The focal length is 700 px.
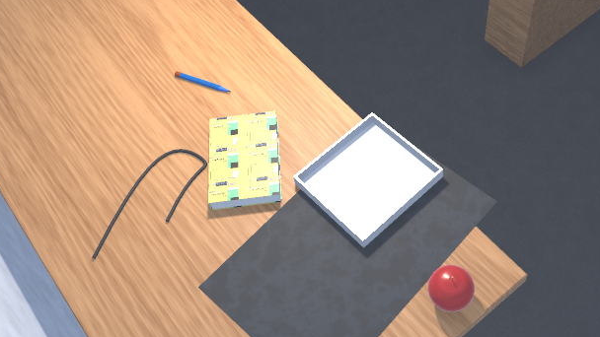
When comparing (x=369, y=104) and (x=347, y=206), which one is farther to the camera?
(x=369, y=104)

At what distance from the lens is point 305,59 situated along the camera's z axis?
8.298ft

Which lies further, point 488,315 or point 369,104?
point 369,104

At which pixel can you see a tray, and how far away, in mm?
(368, 178), 1240 mm

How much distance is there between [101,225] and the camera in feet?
4.17

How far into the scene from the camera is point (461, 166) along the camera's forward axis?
220.7cm

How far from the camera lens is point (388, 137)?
1.28 meters

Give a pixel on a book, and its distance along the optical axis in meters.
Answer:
[244,161], 1.268 meters

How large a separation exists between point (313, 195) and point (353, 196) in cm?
7.2

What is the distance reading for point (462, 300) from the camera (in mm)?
1050

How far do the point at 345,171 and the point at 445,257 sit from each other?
23.7cm

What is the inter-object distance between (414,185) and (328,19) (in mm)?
1524

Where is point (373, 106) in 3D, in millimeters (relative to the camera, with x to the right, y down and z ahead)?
(250, -210, 2377)

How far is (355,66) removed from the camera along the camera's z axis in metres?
2.48

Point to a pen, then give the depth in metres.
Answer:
(200, 81), 1.403 metres

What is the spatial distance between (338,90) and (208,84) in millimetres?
1090

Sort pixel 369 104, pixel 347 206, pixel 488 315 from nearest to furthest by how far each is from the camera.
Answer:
pixel 347 206 → pixel 488 315 → pixel 369 104

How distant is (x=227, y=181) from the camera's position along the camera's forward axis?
49.20 inches

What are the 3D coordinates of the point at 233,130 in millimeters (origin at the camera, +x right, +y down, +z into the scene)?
(-122, -70, 1308)

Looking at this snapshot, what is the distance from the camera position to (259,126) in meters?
1.30
